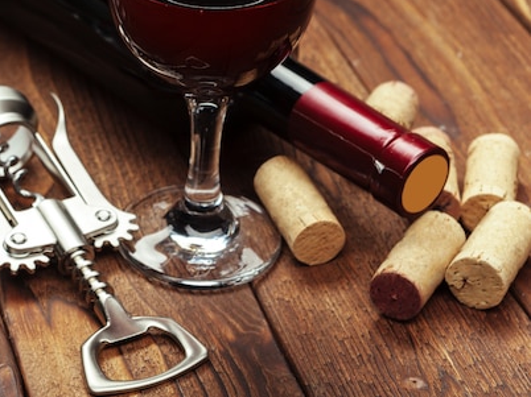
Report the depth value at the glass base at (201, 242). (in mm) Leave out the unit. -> 654
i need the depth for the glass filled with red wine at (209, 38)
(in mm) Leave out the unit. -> 578
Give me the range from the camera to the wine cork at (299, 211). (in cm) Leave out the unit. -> 64.5
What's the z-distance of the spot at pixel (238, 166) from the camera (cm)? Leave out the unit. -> 69.9
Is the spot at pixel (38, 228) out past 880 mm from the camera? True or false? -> False.
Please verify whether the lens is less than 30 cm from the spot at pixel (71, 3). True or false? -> False.
